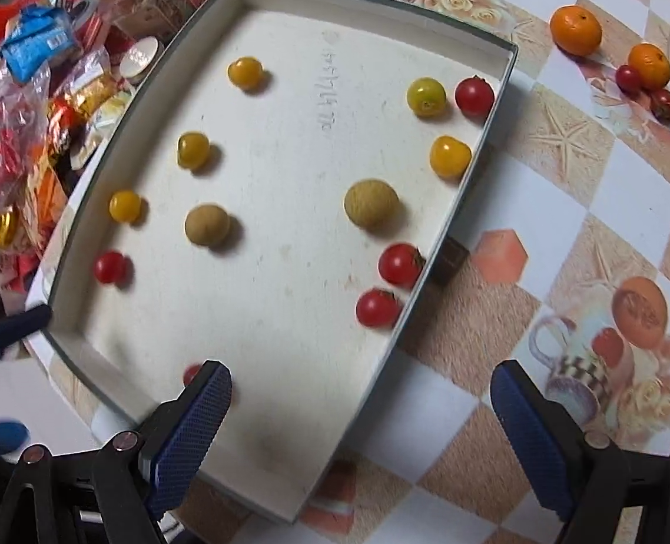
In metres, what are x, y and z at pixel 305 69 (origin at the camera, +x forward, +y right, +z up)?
(0.207, -0.021, 0.130)

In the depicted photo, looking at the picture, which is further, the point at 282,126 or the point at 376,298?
the point at 282,126

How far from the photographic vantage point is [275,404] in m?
0.193

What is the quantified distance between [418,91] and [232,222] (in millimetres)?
129

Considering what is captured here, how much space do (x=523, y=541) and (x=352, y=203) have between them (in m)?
0.237

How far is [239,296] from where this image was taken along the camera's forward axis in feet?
0.657

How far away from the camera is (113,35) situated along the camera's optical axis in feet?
1.632

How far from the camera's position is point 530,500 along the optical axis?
6.49 inches

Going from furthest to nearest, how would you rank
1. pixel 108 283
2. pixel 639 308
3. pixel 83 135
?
1. pixel 83 135
2. pixel 108 283
3. pixel 639 308

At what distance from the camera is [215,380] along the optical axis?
0.336ft

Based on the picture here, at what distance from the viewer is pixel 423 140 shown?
0.627ft

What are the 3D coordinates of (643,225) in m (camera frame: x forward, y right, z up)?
(0.166, 0.194, 0.029)

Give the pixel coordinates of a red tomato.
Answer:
[191,373]

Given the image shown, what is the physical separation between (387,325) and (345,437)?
0.062 meters

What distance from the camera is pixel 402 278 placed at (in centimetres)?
17.3

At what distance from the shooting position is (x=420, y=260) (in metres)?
0.173

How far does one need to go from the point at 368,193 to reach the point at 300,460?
151 millimetres

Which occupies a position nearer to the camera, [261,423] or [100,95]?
[261,423]
